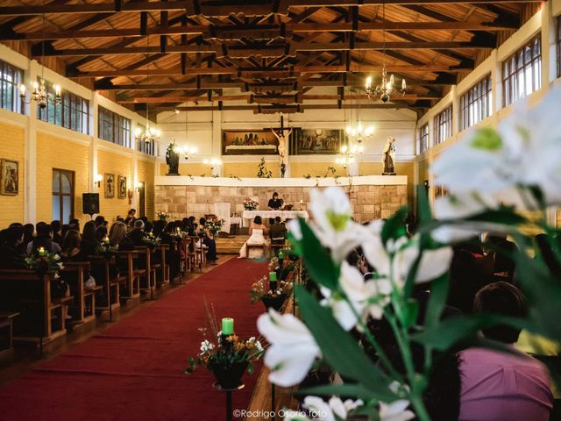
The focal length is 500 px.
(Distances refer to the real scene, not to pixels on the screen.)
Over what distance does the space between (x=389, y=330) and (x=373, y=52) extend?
15305 mm

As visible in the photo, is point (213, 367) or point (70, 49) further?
point (70, 49)

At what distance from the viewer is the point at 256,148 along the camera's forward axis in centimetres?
2178

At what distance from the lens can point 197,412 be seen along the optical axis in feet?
12.4

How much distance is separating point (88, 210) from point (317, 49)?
743 cm

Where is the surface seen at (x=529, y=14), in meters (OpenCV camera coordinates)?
(4.87, -3.82, 9.78)

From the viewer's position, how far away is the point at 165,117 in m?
22.0

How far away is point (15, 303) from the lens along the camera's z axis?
577 cm

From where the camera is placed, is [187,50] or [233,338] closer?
[233,338]

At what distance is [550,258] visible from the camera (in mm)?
3480

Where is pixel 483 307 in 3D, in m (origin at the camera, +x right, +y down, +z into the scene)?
(0.92, 0.44, 2.26)

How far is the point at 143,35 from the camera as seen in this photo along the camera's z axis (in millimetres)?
10734

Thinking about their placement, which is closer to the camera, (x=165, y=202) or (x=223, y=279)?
(x=223, y=279)

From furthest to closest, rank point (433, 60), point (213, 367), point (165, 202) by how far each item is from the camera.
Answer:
point (165, 202) → point (433, 60) → point (213, 367)

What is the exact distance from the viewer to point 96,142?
15367 mm

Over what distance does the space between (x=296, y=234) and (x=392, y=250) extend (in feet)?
0.38

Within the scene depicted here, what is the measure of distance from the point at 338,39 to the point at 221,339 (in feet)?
47.6

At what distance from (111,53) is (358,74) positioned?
10.2 meters

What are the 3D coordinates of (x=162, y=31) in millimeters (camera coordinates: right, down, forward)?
(-2568, -3904, 10914)

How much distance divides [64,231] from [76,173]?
532 cm

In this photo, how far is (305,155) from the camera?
70.6 ft

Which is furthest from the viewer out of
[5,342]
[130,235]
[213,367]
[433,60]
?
[433,60]

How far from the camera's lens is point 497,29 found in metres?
10.5
